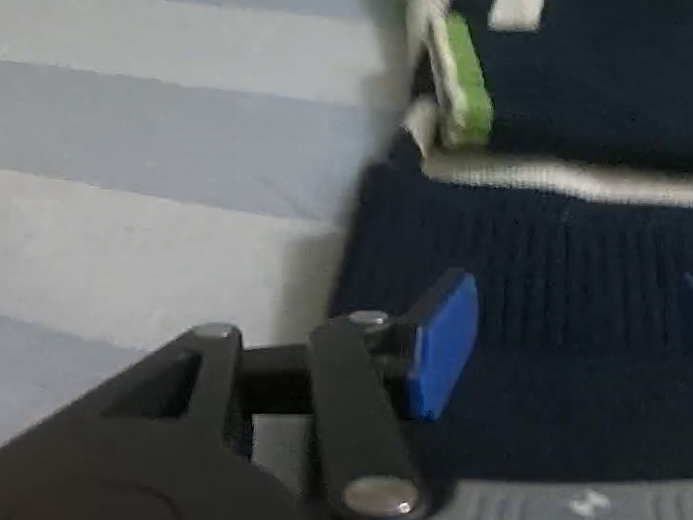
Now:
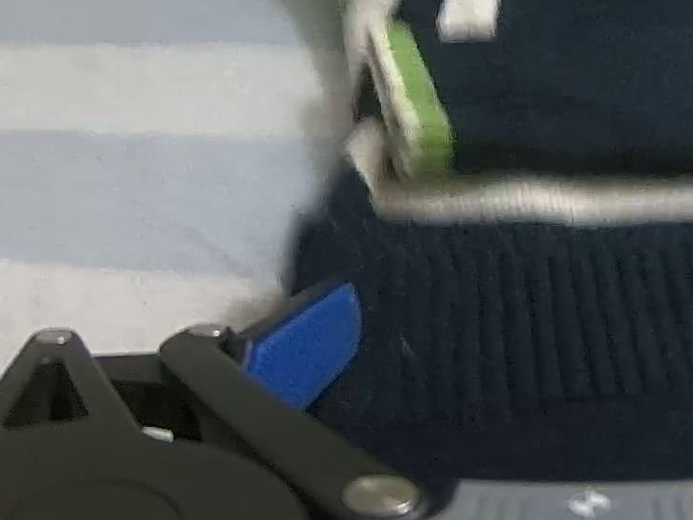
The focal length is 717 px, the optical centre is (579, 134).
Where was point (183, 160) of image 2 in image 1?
[259, 115]
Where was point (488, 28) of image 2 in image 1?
[533, 21]
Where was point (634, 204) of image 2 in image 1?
[640, 192]
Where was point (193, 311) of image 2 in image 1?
[267, 250]
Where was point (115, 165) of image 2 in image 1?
[197, 113]
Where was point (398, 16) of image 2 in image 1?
[455, 4]
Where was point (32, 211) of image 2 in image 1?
[122, 147]
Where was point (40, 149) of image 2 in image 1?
[128, 92]
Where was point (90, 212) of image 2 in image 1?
[175, 152]
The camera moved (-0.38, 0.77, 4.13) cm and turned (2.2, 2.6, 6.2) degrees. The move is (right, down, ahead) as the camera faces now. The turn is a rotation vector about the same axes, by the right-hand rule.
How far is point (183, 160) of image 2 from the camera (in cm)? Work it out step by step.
Same point in image 1: (259, 115)
Lens distortion: too large to triangulate
Depth ≈ 21.9 cm
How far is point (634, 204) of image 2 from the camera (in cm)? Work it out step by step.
Same point in image 1: (640, 192)
Lens distortion: small
Without the rotation = (640, 192) rotated by (-2.2, -2.6, -6.2) degrees = (615, 214)
Parallax in x = 615 - 634 = -19 px
Pixels from centre = 615 - 579 = 36 px
Depth = (focal length * move right - pixels from centre * move ahead) / parallax = (717 * (-0.38) - 36 * 4.13) / (-19) = (-272.46 - 148.68) / (-19) = -421.14 / (-19) = 22.2 cm
